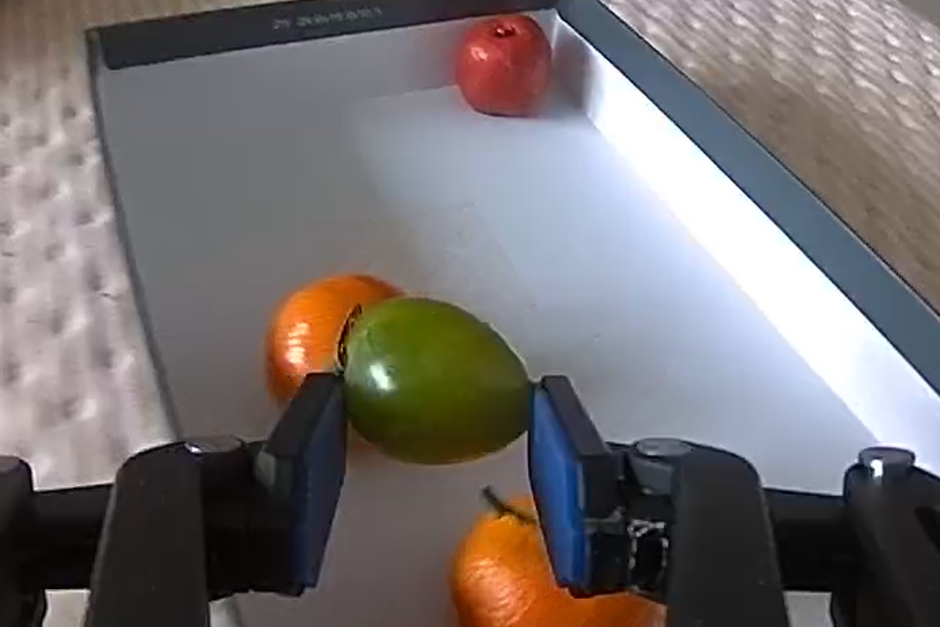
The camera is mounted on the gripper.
Q1. To shift the view from the orange at 309,327 toward the red apple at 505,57, should the camera pan left or right?
A1. right

Q2. If a level laser beam moves downward across the image from its top, which of the red apple or the orange at 309,327 does it cross first?
A2. the red apple

Q3. If the orange at 309,327 were shoved to the right across the picture, would it head toward the middle or the edge?
A3. the middle

Q4. If the picture were flipped upside down, would the green fruit at 438,387 be below the red apple?
A4. no

Q5. If the green fruit at 438,387 and the red apple swapped places, would the green fruit at 438,387 end up closer to the camera than it is now?
A5. no

